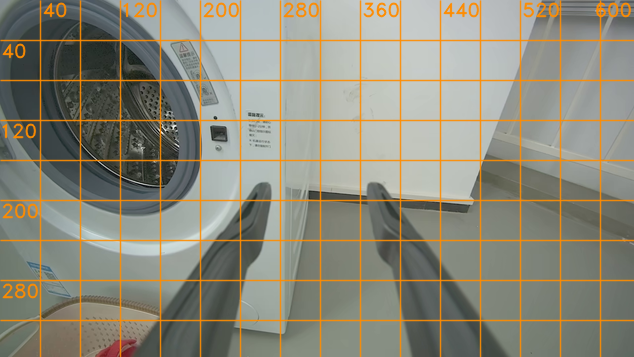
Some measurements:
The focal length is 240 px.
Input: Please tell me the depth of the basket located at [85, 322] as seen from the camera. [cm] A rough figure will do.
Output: about 47 cm
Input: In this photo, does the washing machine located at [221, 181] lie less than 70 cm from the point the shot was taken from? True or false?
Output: true
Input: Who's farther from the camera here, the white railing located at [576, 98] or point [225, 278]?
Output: the white railing located at [576, 98]
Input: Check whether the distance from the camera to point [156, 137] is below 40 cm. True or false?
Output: false
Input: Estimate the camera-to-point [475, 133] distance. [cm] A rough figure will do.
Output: about 88 cm
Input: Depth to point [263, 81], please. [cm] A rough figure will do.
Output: about 30 cm
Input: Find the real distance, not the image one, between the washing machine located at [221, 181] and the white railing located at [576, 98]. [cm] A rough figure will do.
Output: about 155 cm
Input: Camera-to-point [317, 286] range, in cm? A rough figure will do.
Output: about 70 cm
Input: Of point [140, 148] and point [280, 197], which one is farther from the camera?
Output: point [140, 148]
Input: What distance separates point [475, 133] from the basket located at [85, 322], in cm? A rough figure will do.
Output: about 121 cm
